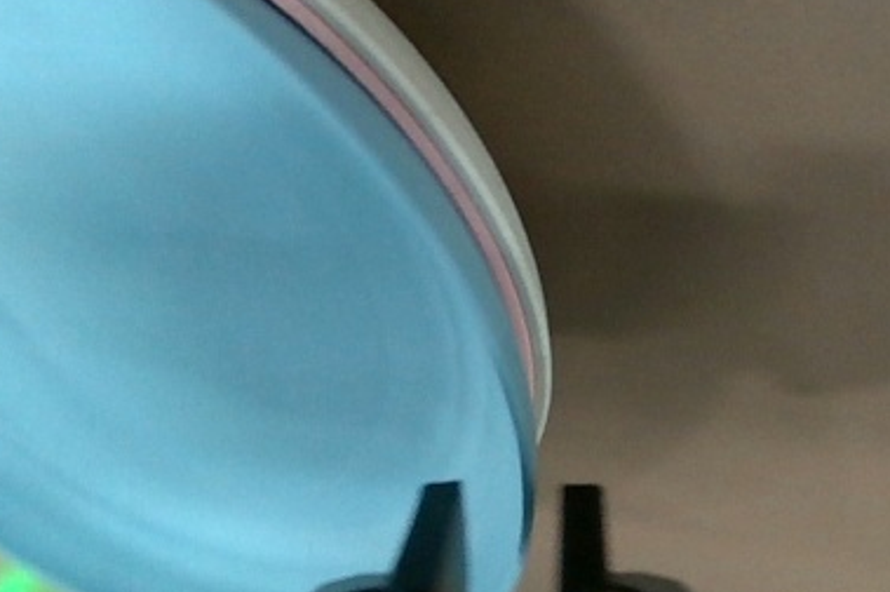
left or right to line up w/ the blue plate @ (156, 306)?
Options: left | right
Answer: left
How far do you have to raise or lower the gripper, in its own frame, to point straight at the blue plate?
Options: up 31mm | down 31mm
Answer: up 31mm
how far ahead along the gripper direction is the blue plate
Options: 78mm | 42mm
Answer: 42mm
